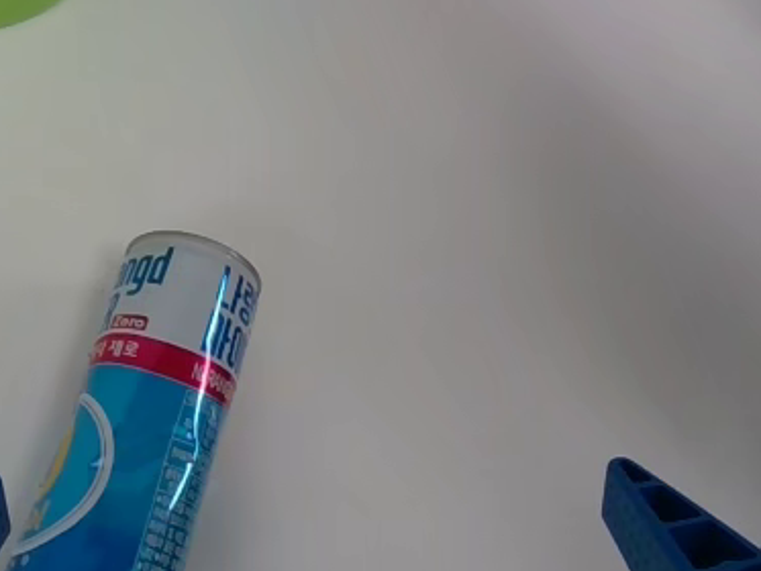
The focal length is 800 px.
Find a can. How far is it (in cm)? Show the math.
Location: (107, 547)
Edges: (71, 426), (209, 464)
Apparent span = √((209 − 71)² + (464 − 426)²) = 143 px
Actual span ≈ 4.4 cm
Depth = focal length × actual span ÷ apparent span = 800 × 4.4 ÷ 143 = 24.6 cm
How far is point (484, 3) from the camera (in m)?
0.462
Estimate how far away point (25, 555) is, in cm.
22.7
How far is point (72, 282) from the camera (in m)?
0.305
